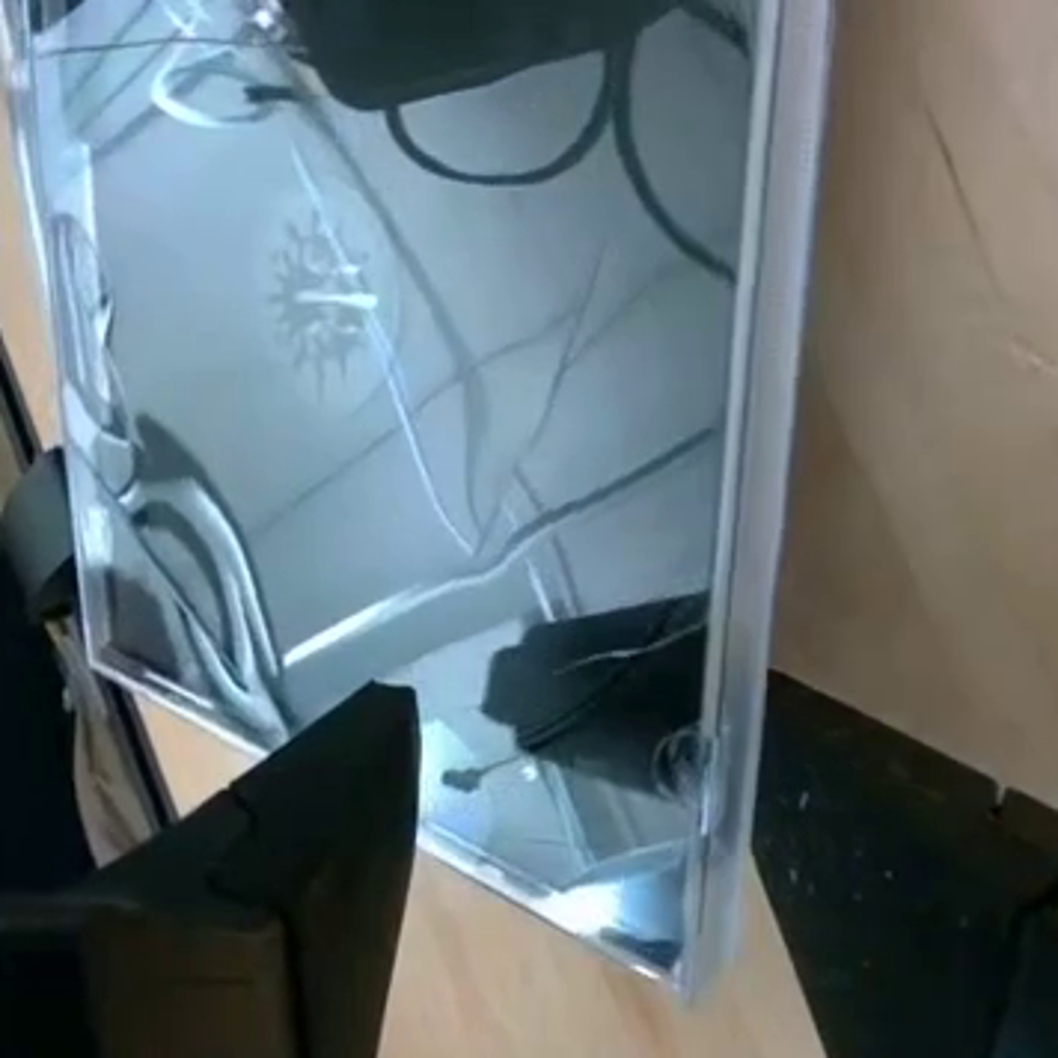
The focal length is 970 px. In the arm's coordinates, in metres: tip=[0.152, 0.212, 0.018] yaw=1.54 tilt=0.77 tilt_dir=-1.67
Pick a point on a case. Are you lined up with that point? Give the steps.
Case: at (426, 310)
Where the gripper would land if lowered vertically: (611, 688)
Error right in the image ≈ -0.028 m
Error up in the image ≈ 0.042 m
Image right, in the arm's axes = (cos(yaw), sin(yaw)) = (cos(1.54), sin(1.54)) = (0.031, 1.000)
Image up, in the arm's axes = (-sin(yaw), cos(yaw)) = (-1.000, 0.031)
Move = error right × image right + error up × image up = -0.028 × (0.031, 1.000) + 0.042 × (-1.000, 0.031) = (-0.043, -0.027) m
New position = tip + move = (0.152, 0.212) + (-0.043, -0.027) = (0.109, 0.185) m
Length of the move = √((-0.043)² + (-0.027)²) = 0.051 m
Lined up (within 0.02 m)? 0.051 ≥ 0.02, so no
